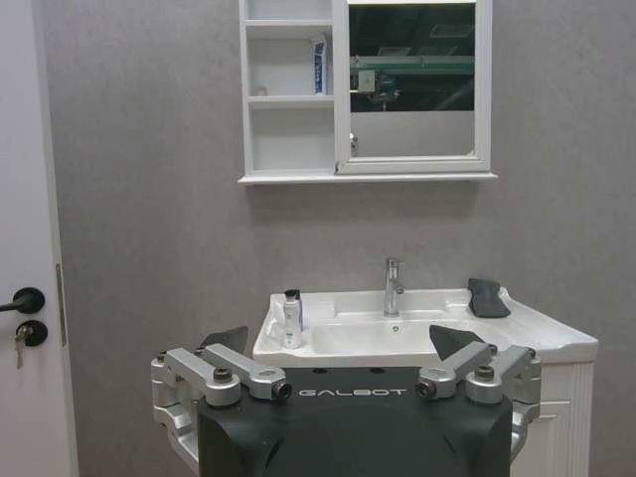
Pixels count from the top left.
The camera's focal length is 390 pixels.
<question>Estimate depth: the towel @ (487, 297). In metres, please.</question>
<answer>Roughly 1.24m.</answer>
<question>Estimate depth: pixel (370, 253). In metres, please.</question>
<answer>Roughly 1.32m.</answer>
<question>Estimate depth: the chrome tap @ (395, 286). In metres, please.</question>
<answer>Roughly 1.25m.</answer>
